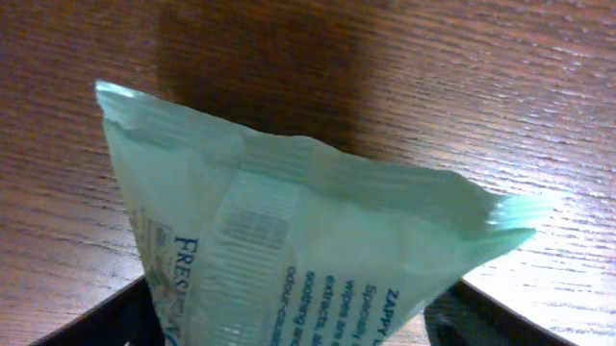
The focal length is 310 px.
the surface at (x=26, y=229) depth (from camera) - 8.7 cm.
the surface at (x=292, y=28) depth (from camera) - 6.6 cm.
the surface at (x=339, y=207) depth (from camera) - 7.0 cm.
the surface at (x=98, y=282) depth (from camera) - 9.7 cm.
